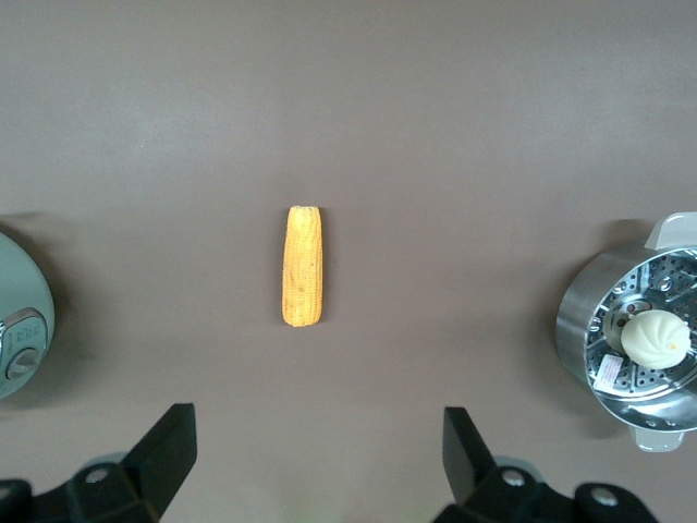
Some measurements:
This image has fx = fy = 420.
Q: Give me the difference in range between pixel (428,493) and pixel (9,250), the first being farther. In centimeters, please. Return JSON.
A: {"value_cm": 10.9}
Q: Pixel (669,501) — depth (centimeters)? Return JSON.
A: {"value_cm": 63.7}
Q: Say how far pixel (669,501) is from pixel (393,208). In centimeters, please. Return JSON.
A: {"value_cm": 61.6}
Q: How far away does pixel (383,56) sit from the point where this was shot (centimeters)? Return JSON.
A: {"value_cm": 51.2}
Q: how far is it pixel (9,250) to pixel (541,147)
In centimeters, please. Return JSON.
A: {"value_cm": 68.6}
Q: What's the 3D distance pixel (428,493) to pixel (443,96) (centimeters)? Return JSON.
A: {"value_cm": 56.7}
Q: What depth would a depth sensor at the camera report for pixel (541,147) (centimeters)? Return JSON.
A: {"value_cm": 53.4}
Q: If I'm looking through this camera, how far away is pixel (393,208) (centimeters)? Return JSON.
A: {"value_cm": 54.9}
